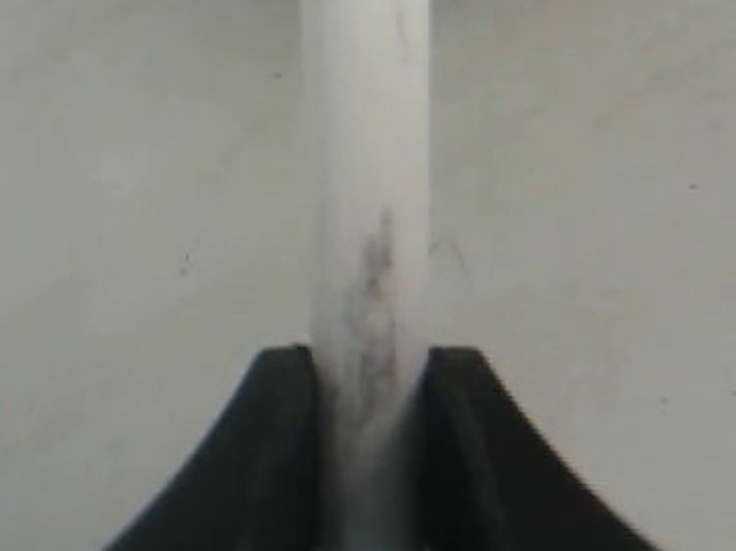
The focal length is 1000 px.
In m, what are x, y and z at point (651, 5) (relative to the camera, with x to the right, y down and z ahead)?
(0.065, -0.062, 0.226)

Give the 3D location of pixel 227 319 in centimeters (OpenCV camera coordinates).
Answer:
(-4.1, 1.2, 29.2)

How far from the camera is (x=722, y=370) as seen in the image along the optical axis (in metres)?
0.249

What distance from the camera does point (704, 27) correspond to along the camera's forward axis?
0.734 ft

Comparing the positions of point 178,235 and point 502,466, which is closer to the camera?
point 502,466

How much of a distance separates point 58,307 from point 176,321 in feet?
0.134

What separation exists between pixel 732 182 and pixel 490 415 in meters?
0.156

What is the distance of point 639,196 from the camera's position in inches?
9.50

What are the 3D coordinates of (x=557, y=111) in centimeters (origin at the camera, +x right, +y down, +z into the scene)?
(4.6, -4.0, 24.1)

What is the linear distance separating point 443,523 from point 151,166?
20.2 centimetres

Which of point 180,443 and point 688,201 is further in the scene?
point 180,443

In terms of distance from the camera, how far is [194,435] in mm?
309

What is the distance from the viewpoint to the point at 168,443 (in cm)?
31.4

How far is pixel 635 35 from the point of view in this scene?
0.229 metres

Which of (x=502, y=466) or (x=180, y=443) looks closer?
(x=502, y=466)

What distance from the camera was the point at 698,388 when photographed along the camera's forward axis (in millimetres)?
252

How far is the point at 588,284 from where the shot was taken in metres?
0.253

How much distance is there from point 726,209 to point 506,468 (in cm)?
16.5

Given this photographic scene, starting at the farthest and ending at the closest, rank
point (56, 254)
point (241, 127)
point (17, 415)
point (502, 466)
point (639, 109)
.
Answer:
point (17, 415) > point (56, 254) > point (241, 127) > point (639, 109) > point (502, 466)

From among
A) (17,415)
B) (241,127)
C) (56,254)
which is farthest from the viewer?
(17,415)

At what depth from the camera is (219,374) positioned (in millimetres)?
299

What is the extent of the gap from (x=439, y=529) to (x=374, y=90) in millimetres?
45

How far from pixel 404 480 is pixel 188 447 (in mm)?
213
